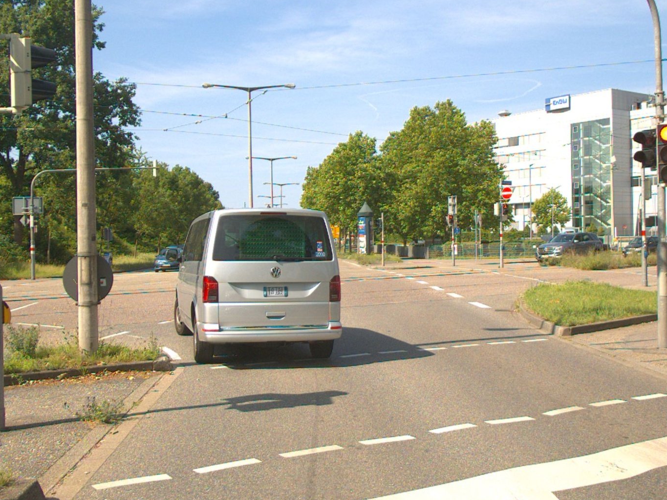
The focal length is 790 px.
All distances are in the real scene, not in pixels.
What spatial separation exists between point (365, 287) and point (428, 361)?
51.7ft

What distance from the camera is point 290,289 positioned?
9.69 meters

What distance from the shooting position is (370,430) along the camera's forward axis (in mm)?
6603

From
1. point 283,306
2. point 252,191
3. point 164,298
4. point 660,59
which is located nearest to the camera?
point 283,306

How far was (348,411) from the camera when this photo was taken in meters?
7.30

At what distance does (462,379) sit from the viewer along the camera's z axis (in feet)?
30.0

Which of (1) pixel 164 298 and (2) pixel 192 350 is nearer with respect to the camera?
(2) pixel 192 350

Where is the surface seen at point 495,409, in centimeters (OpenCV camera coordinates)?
(153, 144, 751)

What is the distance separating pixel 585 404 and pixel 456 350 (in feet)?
12.6

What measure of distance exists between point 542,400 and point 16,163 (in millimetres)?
59148

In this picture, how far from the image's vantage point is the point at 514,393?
8390 millimetres

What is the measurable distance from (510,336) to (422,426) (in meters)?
7.01

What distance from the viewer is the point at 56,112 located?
5413 cm

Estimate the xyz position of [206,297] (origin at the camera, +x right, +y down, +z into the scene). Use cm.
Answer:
(-153, 54, 945)

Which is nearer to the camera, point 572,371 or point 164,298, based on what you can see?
point 572,371

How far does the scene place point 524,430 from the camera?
22.4 feet

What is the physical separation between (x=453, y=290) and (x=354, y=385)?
15713 mm

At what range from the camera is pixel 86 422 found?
6805mm

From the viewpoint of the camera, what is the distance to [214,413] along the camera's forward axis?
7.26m

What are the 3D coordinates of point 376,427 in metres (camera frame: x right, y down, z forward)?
(0.36, 1.44, 6.71)

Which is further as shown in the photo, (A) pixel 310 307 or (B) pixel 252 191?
(B) pixel 252 191

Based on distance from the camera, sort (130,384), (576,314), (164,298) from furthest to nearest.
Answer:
1. (164,298)
2. (576,314)
3. (130,384)

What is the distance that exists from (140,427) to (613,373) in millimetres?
5823
